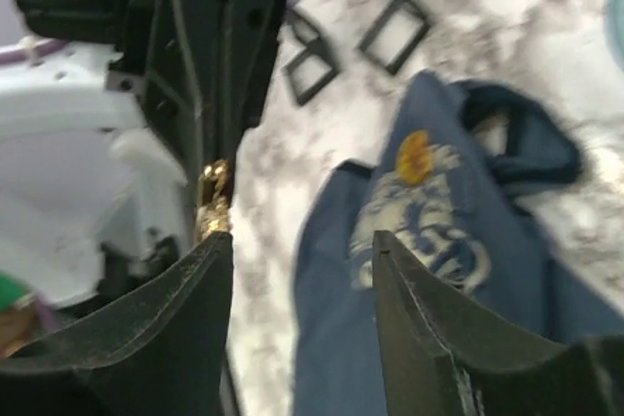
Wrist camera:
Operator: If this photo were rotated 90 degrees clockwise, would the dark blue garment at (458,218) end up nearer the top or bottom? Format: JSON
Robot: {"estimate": "bottom"}
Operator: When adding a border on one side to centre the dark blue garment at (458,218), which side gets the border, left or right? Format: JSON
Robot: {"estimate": "right"}
